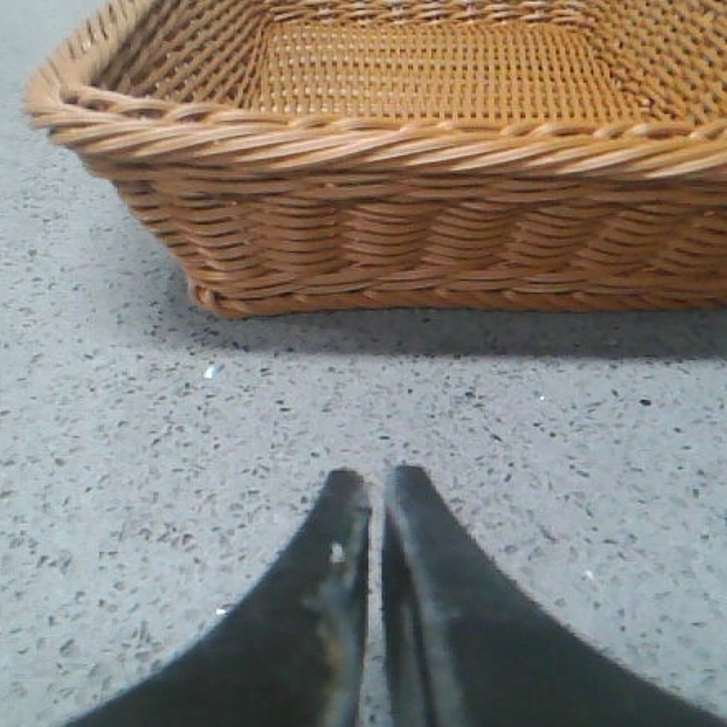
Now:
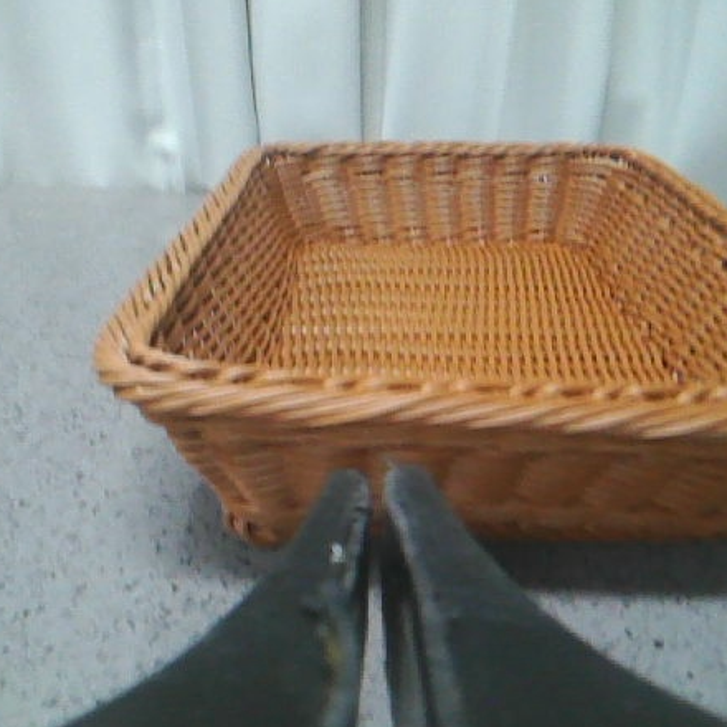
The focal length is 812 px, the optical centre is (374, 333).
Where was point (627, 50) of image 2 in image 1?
out of view
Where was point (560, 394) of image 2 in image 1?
[557, 134]
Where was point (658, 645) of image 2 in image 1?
[645, 403]
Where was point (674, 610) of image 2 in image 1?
[664, 372]
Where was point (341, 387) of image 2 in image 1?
[308, 127]
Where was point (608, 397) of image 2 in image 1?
[611, 137]
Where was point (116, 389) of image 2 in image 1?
[50, 132]
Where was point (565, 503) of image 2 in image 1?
[555, 267]
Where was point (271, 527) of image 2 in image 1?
[241, 298]
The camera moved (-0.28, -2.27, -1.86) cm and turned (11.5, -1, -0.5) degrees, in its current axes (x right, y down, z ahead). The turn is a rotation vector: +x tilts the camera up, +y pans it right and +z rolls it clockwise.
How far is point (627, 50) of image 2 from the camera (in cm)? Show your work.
Match in image 1: out of view, so can't triangulate
Depth ≈ 61.8 cm
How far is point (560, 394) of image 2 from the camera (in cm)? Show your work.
Match in image 1: (557, 134)
Lens distortion: small
Without the rotation = (557, 134) rotated by (-11.5, 1, 0.5) degrees = (568, 302)
Shift in y = 302 - 394 = -92 px
Pixels from centre = 302 - 333 = -31 px
Depth = (focal length × move down - pixels from centre × move ahead) / shift = (812 × (-2.27) - (-31) × (-1.86)) / (-92) = (-1843.24 - 57.66) / (-92) = -1900.9 / (-92) = 20.7 cm
